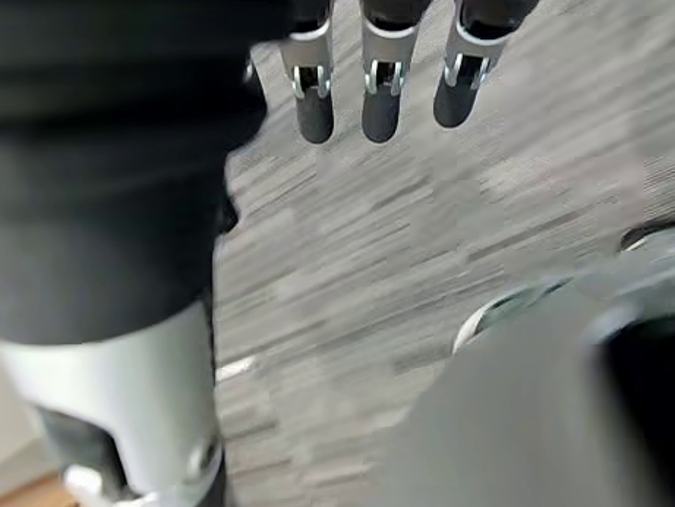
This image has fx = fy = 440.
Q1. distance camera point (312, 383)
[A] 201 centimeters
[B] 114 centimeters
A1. B

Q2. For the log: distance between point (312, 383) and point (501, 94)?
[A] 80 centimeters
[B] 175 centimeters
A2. A

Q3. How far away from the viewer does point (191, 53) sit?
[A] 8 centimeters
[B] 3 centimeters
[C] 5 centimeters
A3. C

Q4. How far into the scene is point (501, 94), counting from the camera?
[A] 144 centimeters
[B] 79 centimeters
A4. B

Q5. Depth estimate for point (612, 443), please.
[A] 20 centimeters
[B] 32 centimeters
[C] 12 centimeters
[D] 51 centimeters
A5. C

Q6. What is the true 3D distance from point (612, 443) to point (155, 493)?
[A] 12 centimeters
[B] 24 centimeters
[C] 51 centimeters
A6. A

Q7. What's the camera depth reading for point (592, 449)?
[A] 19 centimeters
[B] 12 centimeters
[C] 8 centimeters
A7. B

